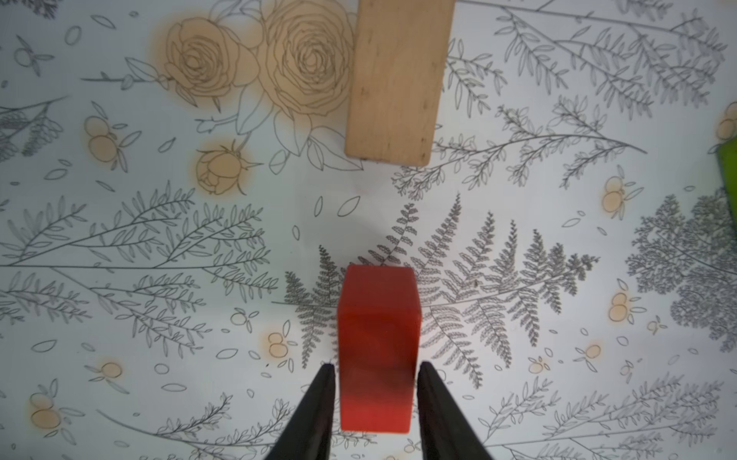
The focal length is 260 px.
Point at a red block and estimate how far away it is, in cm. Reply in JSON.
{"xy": [380, 315], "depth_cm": 8.5}
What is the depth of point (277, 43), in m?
0.101
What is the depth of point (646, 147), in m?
0.123
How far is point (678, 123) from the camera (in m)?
0.122
